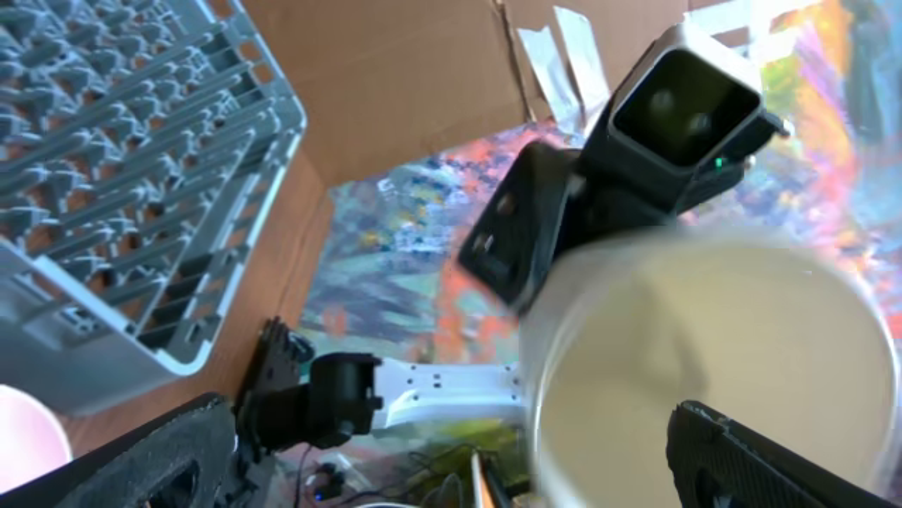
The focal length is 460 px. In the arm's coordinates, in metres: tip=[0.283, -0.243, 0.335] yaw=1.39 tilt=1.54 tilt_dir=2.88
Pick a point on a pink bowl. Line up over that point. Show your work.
Pink bowl: pixel (35, 450)
Going straight down, the gripper lands: left of the image
Offset right in the image ≈ 0.069 m
Offset up in the image ≈ 0.119 m
Image right, in the arm's axes = (cos(yaw), sin(yaw)) = (cos(1.39), sin(1.39)) = (0.180, 0.984)
Image up, in the arm's axes = (-sin(yaw), cos(yaw)) = (-0.984, 0.180)
Move = offset right × image right + offset up × image up = 0.069 × (0.180, 0.984) + 0.119 × (-0.984, 0.180) = (-0.105, 0.089) m
Target = tip + move = (0.283, -0.243) + (-0.105, 0.089) = (0.178, -0.154) m
Length of the move = √((-0.105)² + 0.089²) = 0.138 m
Lined up to begin with (within 0.02 m)? 0.138 ≥ 0.02, so no
